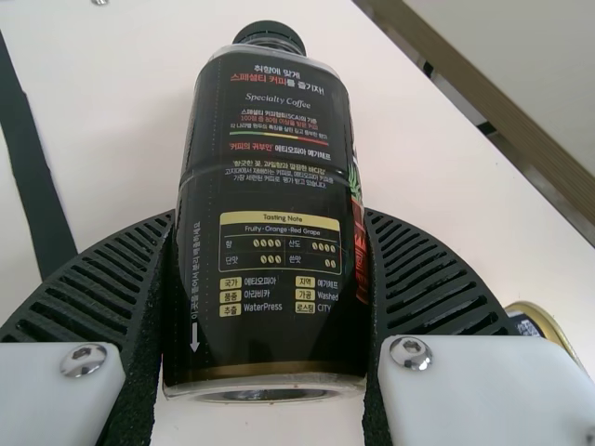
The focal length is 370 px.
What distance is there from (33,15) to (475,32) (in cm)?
38.8

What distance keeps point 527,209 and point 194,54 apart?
28.1 cm

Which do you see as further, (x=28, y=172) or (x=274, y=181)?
(x=28, y=172)

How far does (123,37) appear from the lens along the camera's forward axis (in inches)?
11.56

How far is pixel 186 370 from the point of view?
0.085 m

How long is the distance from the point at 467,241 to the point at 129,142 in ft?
0.767

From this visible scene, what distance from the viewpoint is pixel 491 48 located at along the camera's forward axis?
336 mm

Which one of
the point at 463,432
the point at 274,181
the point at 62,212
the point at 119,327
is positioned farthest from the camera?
the point at 62,212

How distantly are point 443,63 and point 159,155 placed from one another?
0.892 feet

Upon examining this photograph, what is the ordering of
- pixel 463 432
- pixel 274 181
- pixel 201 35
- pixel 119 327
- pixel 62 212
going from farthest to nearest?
pixel 201 35, pixel 62 212, pixel 274 181, pixel 119 327, pixel 463 432

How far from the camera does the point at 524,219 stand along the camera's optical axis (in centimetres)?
25.4

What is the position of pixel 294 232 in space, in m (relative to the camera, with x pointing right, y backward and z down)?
(-0.001, -0.092, 0.003)

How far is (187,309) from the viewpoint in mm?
89

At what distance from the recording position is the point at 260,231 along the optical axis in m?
0.091

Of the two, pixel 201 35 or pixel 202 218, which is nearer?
pixel 202 218

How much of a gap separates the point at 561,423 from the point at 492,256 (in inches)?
8.02

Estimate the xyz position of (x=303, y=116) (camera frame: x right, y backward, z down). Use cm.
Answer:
(0.2, -10.7, -3.1)

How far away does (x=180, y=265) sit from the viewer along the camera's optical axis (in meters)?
0.095

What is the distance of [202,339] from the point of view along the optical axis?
85 millimetres

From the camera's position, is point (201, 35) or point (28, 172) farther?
point (201, 35)

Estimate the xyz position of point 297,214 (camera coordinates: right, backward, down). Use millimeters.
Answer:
(0, -94, -2)

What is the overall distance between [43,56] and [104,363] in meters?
0.303

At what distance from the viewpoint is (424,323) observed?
0.076 m
